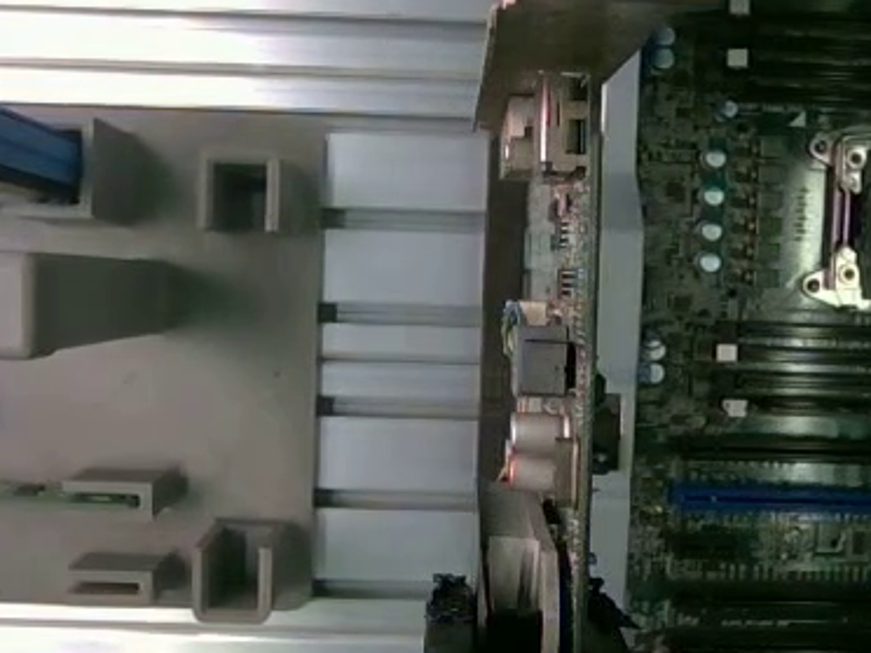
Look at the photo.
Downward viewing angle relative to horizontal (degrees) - 87°
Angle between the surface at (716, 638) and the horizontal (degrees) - 5°
